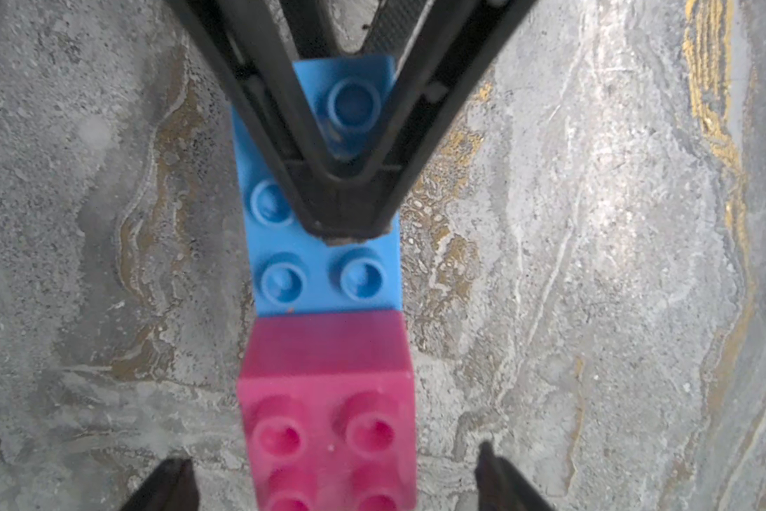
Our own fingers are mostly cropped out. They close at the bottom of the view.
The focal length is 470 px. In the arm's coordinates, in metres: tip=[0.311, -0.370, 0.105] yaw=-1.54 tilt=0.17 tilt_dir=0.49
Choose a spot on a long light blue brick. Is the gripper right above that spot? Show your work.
Long light blue brick: pixel (323, 267)
Spot straight below the gripper: (339, 487)
Error right in the picture ≈ -0.004 m
Error up in the picture ≈ 0.041 m
Picture right, in the arm's axes = (cos(yaw), sin(yaw)) = (cos(-1.54), sin(-1.54)) = (0.031, -1.000)
Picture up, in the arm's axes = (-sin(yaw), cos(yaw)) = (1.000, 0.031)
Move = error right × picture right + error up × picture up = -0.004 × (0.031, -1.000) + 0.041 × (1.000, 0.031) = (0.041, 0.005) m
New position = tip + move = (0.311, -0.370) + (0.041, 0.005) = (0.352, -0.365) m
Length of the move = √(0.041² + 0.005²) = 0.041 m
Lined up (within 0.02 m)? 0.041 ≥ 0.02, so no
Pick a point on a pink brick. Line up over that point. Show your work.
Pink brick: pixel (326, 447)
Spot straight below the gripper: (339, 487)
Error right in the picture ≈ -0.001 m
Error up in the picture ≈ 0.018 m
Picture right, in the arm's axes = (cos(yaw), sin(yaw)) = (cos(-1.54), sin(-1.54)) = (0.031, -1.000)
Picture up, in the arm's axes = (-sin(yaw), cos(yaw)) = (1.000, 0.031)
Move = error right × picture right + error up × picture up = -0.001 × (0.031, -1.000) + 0.018 × (1.000, 0.031) = (0.018, 0.002) m
New position = tip + move = (0.311, -0.370) + (0.018, 0.002) = (0.329, -0.368) m
Length of the move = √(0.018² + 0.002²) = 0.018 m
Lined up before moving (within 0.02 m)? 0.018 < 0.02, so yes
